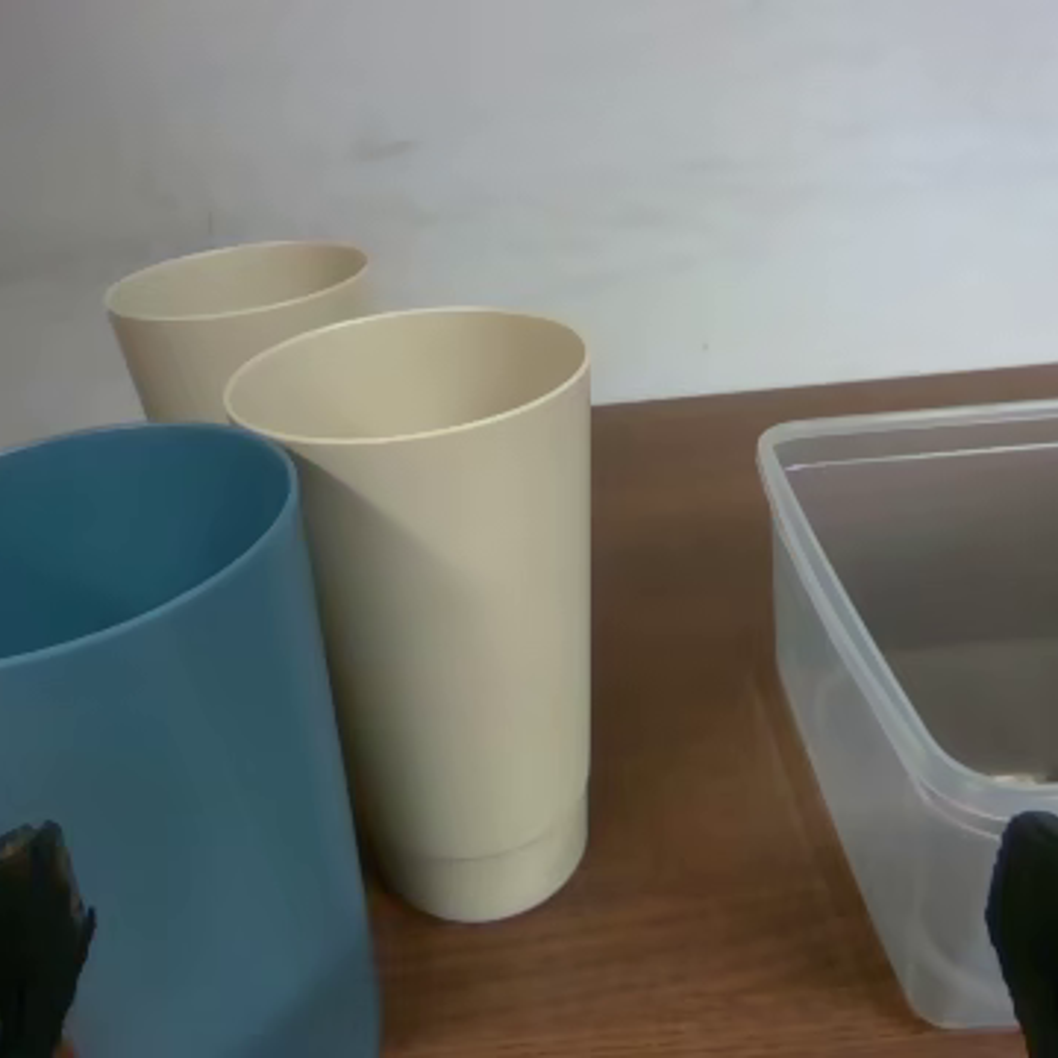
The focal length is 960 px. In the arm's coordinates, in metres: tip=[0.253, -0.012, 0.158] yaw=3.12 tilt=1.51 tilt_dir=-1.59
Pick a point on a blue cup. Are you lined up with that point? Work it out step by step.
Blue cup: at (121, 636)
Going straight down, the gripper lands: below the image
Error right in the image ≈ -0.072 m
Error up in the image ≈ 0.064 m
Image right, in the arm's axes = (cos(yaw), sin(yaw)) = (cos(3.12), sin(3.12)) = (-1.000, 0.022)
Image up, in the arm's axes = (-sin(yaw), cos(yaw)) = (-0.022, -1.000)
Move = error right × image right + error up × image up = -0.072 × (-1.000, 0.022) + 0.064 × (-0.022, -1.000) = (0.071, -0.066) m
Target = tip + move = (0.253, -0.012) + (0.071, -0.066) = (0.324, -0.078) m
Distance to move = √(0.071² + (-0.066)²) = 0.097 m
Lined up (within 0.02 m)? 0.097 ≥ 0.02, so no
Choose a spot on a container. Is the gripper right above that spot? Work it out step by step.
Container: at (938, 504)
Going straight down, the gripper lands: below the image
Error right in the image ≈ 0.140 m
Error up in the image ≈ 0.252 m
Image right, in the arm's axes = (cos(yaw), sin(yaw)) = (cos(3.12), sin(3.12)) = (-1.000, 0.022)
Image up, in the arm's axes = (-sin(yaw), cos(yaw)) = (-0.022, -1.000)
Move = error right × image right + error up × image up = 0.140 × (-1.000, 0.022) + 0.252 × (-0.022, -1.000) = (-0.146, -0.249) m
Target = tip + move = (0.253, -0.012) + (-0.146, -0.249) = (0.107, -0.261) m
Distance to move = √((-0.146)² + (-0.249)²) = 0.289 m
Lined up (within 0.02 m)? 0.289 ≥ 0.02, so no
